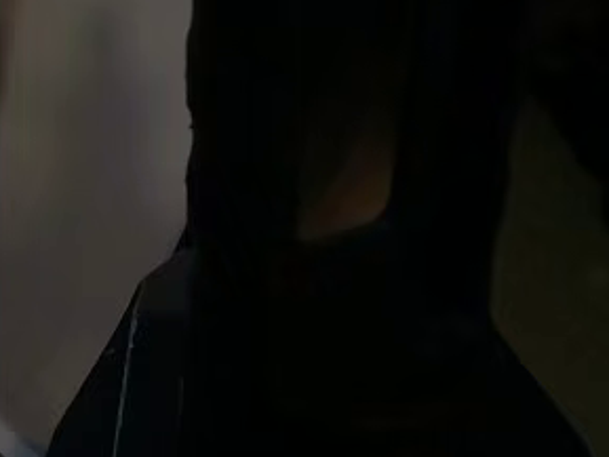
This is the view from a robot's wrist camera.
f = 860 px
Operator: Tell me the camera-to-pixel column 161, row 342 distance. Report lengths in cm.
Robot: The camera is 7.6 cm from pixel column 161, row 342.
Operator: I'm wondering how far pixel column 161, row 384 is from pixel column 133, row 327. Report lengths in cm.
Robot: Approximately 0.7 cm.
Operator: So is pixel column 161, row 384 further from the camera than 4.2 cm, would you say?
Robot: yes
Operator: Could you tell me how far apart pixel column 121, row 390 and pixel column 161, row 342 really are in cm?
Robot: Around 0.6 cm, point to point.
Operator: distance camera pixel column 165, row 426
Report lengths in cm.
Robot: That's 7.0 cm.
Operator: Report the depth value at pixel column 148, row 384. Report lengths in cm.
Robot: It's roughly 7.3 cm from the lens.
